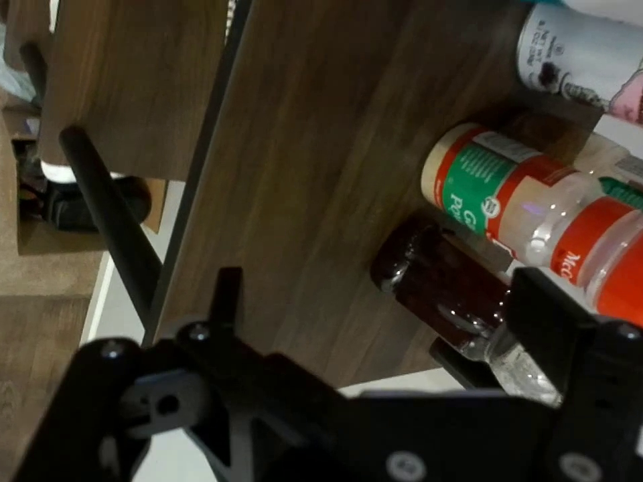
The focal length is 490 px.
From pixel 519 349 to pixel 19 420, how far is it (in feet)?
6.383

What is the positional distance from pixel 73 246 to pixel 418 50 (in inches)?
42.78

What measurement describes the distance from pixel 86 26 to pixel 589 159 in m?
0.449

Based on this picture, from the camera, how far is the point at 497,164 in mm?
255

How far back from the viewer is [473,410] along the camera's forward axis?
9.6cm

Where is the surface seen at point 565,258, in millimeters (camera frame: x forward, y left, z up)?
(230, -110, -8)

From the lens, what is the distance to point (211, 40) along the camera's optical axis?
0.542 m

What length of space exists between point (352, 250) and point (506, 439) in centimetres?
20.8

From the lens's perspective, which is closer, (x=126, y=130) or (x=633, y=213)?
(x=633, y=213)

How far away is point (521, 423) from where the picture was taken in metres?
0.093

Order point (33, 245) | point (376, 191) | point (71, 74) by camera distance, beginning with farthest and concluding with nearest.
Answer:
point (33, 245) → point (71, 74) → point (376, 191)

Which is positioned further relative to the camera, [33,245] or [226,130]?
[33,245]

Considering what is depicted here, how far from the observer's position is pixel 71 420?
8.5 cm

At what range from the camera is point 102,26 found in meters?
0.472

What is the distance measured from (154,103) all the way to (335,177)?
36.9 centimetres

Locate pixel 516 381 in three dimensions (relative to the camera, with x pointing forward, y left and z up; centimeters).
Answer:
(24.7, -9.5, -6.9)

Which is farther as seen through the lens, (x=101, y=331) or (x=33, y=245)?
(x=101, y=331)

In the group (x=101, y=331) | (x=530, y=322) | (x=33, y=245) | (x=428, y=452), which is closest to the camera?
(x=428, y=452)

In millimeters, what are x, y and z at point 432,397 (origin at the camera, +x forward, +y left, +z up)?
(100, -22, -31)

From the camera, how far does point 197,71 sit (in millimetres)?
552

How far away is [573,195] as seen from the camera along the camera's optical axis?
0.764 ft

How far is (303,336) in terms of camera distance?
312 mm

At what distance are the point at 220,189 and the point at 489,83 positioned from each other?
0.546 feet
